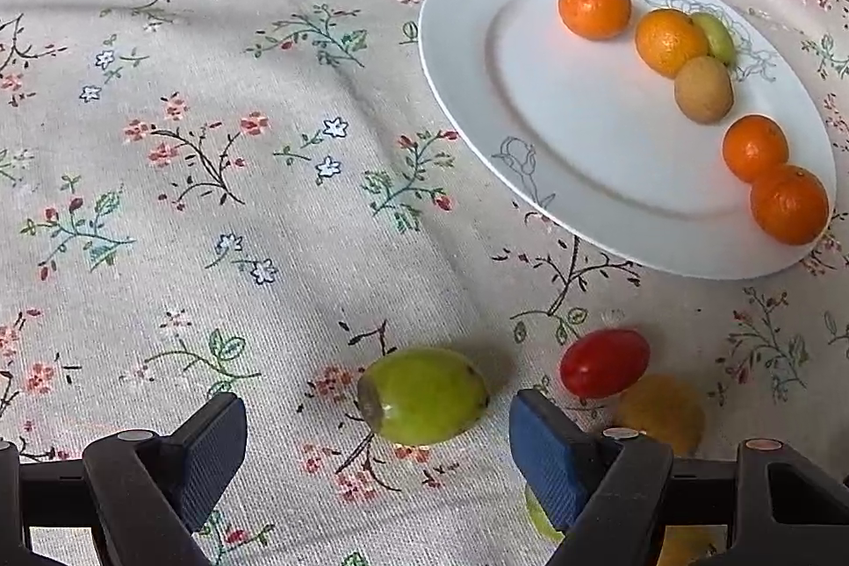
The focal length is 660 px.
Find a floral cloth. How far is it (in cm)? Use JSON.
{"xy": [117, 186], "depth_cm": 21.9}
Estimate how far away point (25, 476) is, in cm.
8.5
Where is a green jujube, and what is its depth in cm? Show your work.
Location: (424, 397)
Edge pixels: (359, 408), (486, 384)
Size in the image = √((486 − 359)² + (408 − 384)²) = 129 px
Actual size ≈ 3.5 cm
Distance from the camera = focal length × actual size ÷ size in the image = 660 × 3.5 ÷ 129 = 17.9 cm
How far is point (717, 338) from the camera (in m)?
0.208
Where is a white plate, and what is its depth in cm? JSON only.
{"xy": [468, 81], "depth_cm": 24.9}
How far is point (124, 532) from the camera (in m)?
0.071
